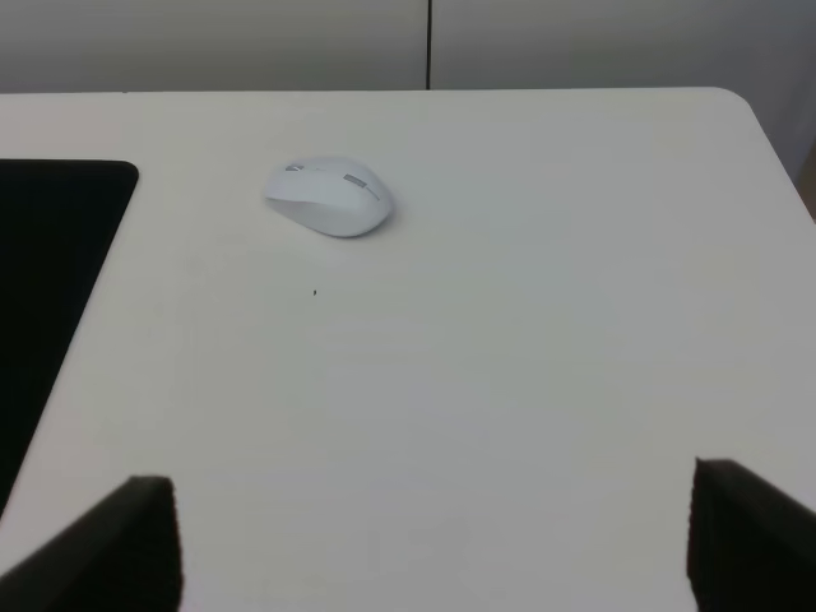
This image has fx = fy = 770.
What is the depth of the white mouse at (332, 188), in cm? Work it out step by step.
Physical size ≈ 5.9 cm
Opposite edges: (315, 230), (345, 158)
Size in the image = √((345 − 315)² + (230 − 158)²) = 78 px
Distance = focal length × physical size / size in the image = 770 × 5.9 / 78 = 58.2 cm
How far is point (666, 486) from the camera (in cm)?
42.0
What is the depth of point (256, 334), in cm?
48.2
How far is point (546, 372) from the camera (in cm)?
46.8
